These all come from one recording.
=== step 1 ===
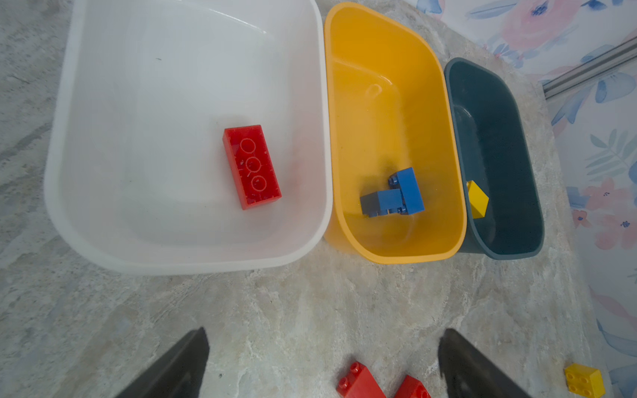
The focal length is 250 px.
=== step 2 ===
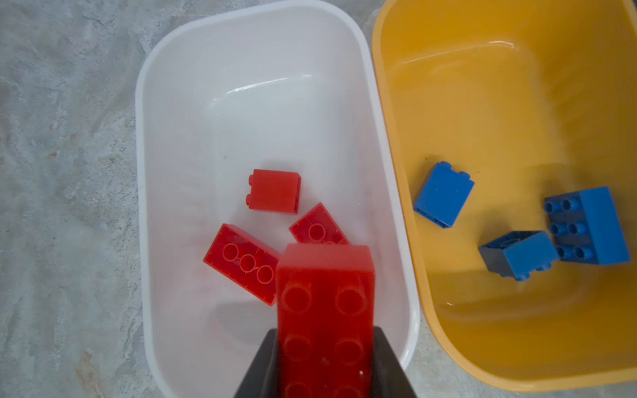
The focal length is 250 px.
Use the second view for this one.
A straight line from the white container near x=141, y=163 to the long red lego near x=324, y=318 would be 0.159 m long.
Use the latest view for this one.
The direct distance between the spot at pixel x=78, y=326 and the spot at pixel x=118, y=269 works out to 0.057 m.
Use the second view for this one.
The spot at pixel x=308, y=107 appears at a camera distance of 0.228 m.
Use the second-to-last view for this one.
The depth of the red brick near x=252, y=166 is 0.217 m.
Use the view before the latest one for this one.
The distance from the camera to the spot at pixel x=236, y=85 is 0.246 m.
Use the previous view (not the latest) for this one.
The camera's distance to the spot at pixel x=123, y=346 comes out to 0.175 m.
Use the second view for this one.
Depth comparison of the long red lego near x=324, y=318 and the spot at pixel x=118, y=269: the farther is the spot at pixel x=118, y=269.
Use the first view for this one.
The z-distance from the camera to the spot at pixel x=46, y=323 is 0.161 m.
